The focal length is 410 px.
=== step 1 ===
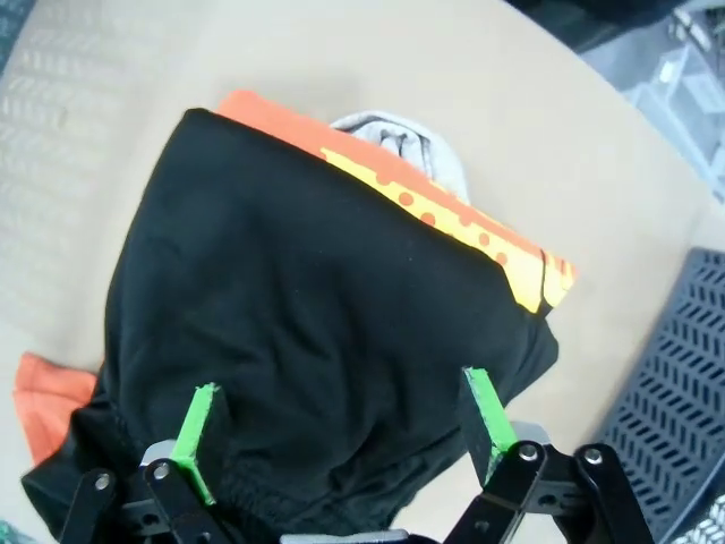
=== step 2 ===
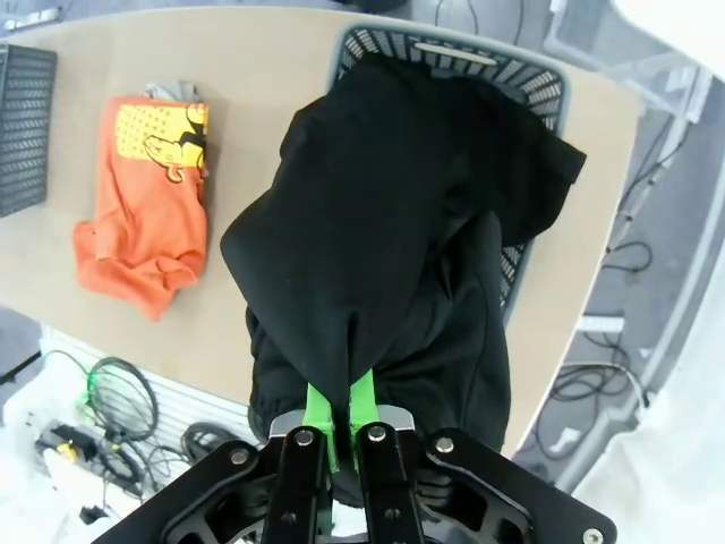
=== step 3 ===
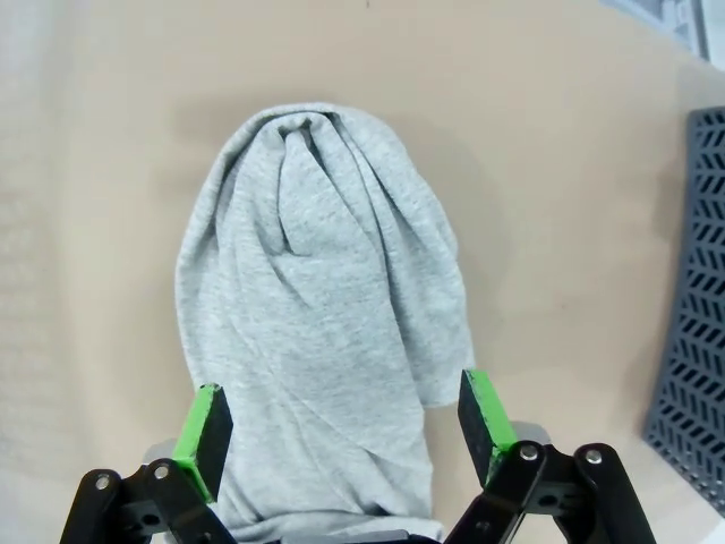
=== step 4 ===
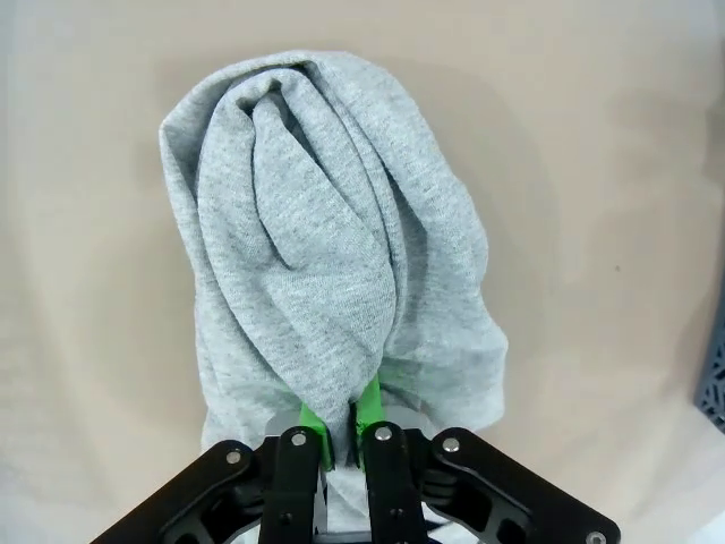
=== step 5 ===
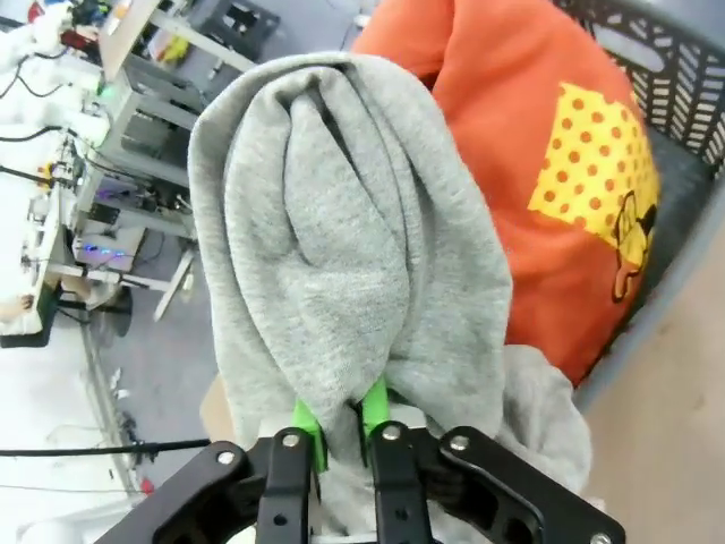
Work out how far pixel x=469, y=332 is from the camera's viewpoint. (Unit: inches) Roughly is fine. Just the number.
5
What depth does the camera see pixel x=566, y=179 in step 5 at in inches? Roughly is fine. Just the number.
7
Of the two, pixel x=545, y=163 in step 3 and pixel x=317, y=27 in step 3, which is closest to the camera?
pixel x=317, y=27 in step 3
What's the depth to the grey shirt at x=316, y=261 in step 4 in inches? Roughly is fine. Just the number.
4
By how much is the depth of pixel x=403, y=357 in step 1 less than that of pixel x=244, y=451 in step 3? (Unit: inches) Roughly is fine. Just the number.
2
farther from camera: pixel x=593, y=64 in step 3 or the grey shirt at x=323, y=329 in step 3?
pixel x=593, y=64 in step 3
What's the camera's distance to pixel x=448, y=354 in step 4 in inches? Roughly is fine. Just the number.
5
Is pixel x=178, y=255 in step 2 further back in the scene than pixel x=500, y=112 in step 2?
yes
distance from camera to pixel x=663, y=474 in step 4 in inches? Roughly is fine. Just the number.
10
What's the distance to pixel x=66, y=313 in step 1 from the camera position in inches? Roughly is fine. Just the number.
9
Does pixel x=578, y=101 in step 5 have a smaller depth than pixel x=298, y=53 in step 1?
yes
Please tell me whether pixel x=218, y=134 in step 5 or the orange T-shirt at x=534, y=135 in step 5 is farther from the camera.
orange T-shirt at x=534, y=135 in step 5
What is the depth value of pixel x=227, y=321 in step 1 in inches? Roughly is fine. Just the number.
6
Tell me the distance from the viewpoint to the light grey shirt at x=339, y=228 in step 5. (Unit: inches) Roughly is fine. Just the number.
4
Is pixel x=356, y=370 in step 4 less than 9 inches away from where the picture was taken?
yes
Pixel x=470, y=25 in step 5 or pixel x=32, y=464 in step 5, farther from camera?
pixel x=32, y=464 in step 5
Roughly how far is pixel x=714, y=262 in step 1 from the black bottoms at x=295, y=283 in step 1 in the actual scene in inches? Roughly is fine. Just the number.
13
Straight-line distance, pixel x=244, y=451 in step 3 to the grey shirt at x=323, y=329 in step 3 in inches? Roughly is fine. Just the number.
3
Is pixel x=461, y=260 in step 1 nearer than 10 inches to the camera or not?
yes
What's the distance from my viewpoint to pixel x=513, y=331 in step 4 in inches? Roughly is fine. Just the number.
7
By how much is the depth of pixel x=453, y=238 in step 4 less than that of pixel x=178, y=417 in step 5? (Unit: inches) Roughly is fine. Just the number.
75
